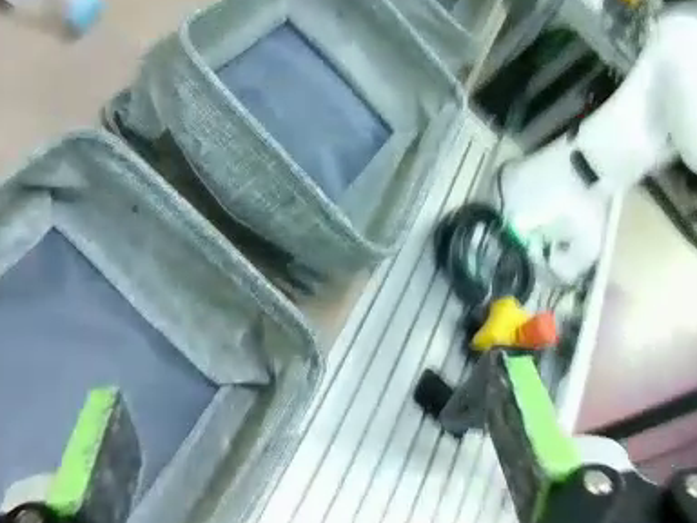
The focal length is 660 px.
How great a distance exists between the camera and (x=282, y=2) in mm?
601

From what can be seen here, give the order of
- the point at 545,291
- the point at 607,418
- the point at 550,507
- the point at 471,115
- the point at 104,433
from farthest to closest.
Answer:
the point at 471,115, the point at 545,291, the point at 607,418, the point at 104,433, the point at 550,507

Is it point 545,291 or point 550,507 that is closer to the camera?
point 550,507

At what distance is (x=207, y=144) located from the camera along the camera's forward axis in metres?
0.425

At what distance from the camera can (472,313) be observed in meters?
0.844

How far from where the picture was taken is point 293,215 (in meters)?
0.443

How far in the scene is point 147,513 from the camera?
36.3cm

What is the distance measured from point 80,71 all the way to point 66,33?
0.040 metres

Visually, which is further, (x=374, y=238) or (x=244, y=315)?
(x=374, y=238)

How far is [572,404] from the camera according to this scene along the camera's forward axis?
834mm

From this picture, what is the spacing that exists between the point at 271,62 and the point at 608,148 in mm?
500

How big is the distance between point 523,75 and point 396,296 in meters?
1.677

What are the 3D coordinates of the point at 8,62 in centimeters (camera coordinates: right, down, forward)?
(-25.8, -14.9, 43.8)

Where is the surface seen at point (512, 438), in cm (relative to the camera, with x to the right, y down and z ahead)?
(3.3, 3.5, 12.6)

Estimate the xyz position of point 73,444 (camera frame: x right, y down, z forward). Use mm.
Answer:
(-51, 35, 114)

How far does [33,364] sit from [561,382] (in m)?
0.725

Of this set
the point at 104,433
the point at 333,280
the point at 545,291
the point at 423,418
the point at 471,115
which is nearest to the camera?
the point at 104,433

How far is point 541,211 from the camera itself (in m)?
0.929

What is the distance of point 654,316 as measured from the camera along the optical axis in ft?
3.266

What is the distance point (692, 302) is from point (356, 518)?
0.768 metres

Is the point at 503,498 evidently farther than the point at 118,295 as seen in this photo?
Yes

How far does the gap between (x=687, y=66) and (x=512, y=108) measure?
1.599 m

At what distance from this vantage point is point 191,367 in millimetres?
428
